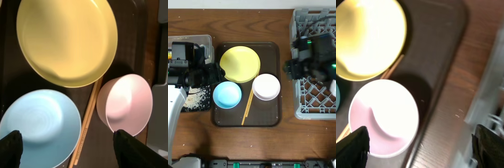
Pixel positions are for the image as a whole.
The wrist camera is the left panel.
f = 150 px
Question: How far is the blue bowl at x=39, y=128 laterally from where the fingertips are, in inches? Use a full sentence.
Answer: The horizontal offset in the image from the tool tip to the blue bowl at x=39, y=128 is 1.9 inches to the left.

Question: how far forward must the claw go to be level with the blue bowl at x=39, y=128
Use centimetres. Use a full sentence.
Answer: The approach depth from the fingertips to the blue bowl at x=39, y=128 is about 12.6 centimetres.

